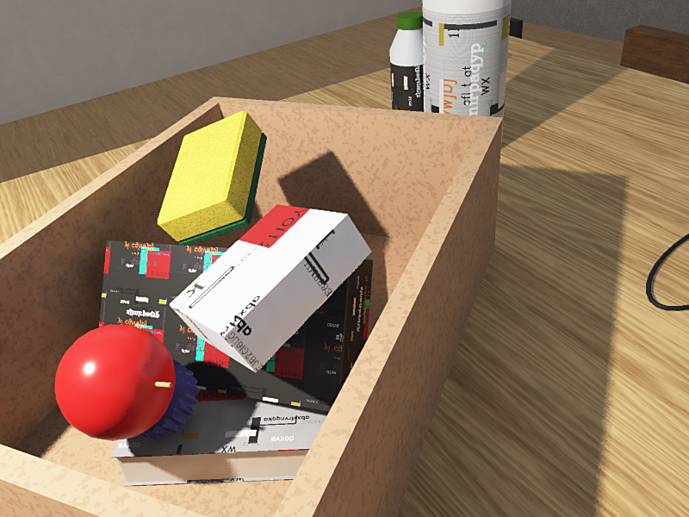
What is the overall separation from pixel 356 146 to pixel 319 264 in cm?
22.7

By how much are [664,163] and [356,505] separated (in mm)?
540

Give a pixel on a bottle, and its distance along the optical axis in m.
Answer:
(407, 63), 0.732 m

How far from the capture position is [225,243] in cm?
58.7

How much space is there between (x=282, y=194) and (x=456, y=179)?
0.226 m

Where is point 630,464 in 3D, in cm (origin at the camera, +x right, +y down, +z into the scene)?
(16.4, 11.8, 36.3)

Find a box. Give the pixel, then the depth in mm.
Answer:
(271,282), 318 mm

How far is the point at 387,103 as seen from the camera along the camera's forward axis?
0.844m

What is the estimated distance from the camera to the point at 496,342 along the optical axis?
454mm

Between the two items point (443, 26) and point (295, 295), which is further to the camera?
point (443, 26)

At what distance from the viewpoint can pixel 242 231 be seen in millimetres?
602

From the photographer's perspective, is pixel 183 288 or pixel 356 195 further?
pixel 356 195

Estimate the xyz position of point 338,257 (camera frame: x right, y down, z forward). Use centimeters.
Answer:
(-0.3, -0.1, 33.4)

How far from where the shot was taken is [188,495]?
36.6 centimetres

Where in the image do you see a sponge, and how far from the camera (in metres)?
[214, 180], 0.420 metres

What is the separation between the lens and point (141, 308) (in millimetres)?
415

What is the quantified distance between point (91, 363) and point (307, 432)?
125mm

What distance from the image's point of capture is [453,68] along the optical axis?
0.636 m

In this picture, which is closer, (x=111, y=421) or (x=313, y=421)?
(x=111, y=421)

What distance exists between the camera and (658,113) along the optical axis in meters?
0.749
